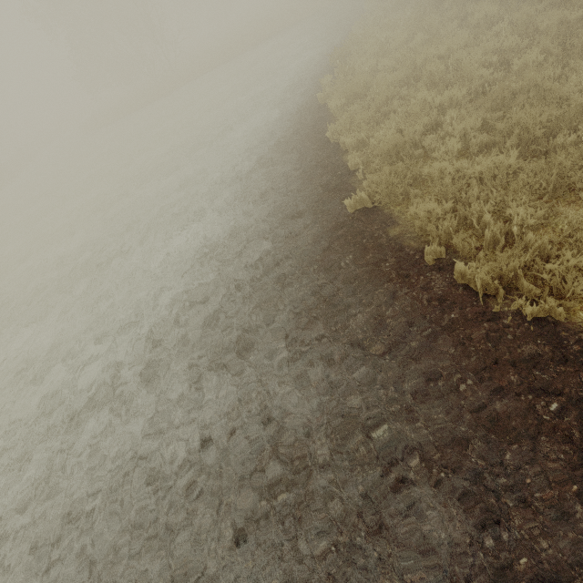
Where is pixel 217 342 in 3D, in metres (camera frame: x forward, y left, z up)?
(4.96, 1.26, -0.86)

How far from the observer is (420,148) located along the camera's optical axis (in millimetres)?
5910

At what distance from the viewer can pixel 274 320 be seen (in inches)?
187

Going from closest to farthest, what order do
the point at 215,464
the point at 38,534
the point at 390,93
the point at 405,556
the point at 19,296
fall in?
1. the point at 405,556
2. the point at 215,464
3. the point at 38,534
4. the point at 390,93
5. the point at 19,296

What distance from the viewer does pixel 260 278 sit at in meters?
5.55

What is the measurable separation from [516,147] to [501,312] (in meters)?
3.07

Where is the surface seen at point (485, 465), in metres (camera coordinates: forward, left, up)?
(2.64, -1.76, -1.58)

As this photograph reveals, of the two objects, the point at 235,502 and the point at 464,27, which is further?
the point at 464,27

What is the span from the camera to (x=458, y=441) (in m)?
2.83

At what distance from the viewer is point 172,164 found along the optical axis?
42.4ft

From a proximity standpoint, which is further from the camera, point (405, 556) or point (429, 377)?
point (429, 377)

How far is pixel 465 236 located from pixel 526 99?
10.7ft

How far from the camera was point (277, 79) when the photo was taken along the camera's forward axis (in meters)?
14.8

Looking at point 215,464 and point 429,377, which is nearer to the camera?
point 429,377

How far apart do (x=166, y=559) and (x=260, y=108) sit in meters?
14.4

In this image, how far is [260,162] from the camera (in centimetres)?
898

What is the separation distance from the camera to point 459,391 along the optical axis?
3078 mm

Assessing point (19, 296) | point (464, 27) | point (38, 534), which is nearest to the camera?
point (38, 534)

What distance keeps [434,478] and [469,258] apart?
2.77 m

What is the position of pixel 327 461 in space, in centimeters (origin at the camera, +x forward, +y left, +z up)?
(318, -39, -185)

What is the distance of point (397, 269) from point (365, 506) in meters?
3.00

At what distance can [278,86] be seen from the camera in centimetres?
1377
